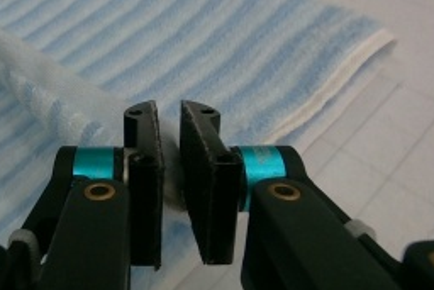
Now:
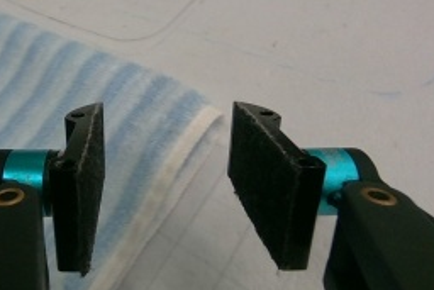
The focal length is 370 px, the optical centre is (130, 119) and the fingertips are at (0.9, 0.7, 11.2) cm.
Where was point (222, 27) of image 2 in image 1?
out of view
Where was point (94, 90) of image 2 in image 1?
[264, 10]
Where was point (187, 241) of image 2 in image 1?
[351, 147]
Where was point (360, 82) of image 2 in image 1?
out of view
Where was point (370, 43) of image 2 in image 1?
out of view
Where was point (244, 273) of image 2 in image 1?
[412, 180]
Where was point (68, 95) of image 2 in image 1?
[238, 13]
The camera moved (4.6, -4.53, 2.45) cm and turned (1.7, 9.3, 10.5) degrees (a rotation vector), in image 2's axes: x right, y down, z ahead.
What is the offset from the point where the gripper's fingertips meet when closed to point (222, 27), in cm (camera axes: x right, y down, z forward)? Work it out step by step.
Match in image 1: out of view, so can't triangulate
Depth by eye: about 21.0 cm
Right of the camera = (x - centre x) * depth / focal length = (222 - 130) * 21.0 / 370 = 5.2 cm
Down from the camera = (y - centre y) * depth / focal length = (27 - 119) * 21.0 / 370 = -5.2 cm
Offset = (right, down, depth) - fingertips = (5.2, -5.2, 21.0) - (0.9, 0.7, 11.2) = (4.3, -5.9, 9.8) cm
Would closing now pinch that exact spot? no
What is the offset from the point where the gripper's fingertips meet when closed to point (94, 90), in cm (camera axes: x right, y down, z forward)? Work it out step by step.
Match in image 1: (264, 10)
Lens distortion: small
With the camera's turn undone = (264, 10) rotated by (-1.7, -9.3, -10.5) degrees = (179, 10)
Parallax in x = 179 - 94 = 85 px
Pixels from centre = 179 - 130 = 49 px
Depth = (focal length * move right - pixels from centre * move ahead) / parallax = (370 * 4.6 - 49 * 2.45) / 85 = (1702 - 120.05) / 85 = 1581.95 / 85 = 18.6 cm
Right of the camera = (x - centre x) * depth / focal length = (94 - 130) * 18.6 / 370 = -1.8 cm
Down from the camera = (y - centre y) * depth / focal length = (90 - 119) * 18.6 / 370 = -1.5 cm
Offset = (right, down, depth) - fingertips = (-1.8, -1.5, 18.6) - (0.9, 0.7, 11.2) = (-2.7, -2.2, 7.4) cm
Would closing now pinch that exact spot? no
